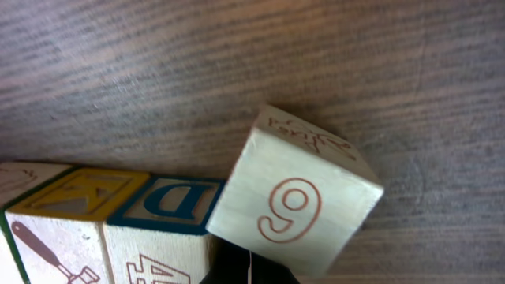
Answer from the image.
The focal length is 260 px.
Using the gripper's own axes, the move from the fingertips to the wooden cube at <302, 192> is 1.2cm to the right, 3.7cm up and 2.5cm back.
Using the gripper's own axes, the move from the fingertips to the pale block at <55, 220> is 5.4cm to the left, 2.2cm up and 1.7cm back.
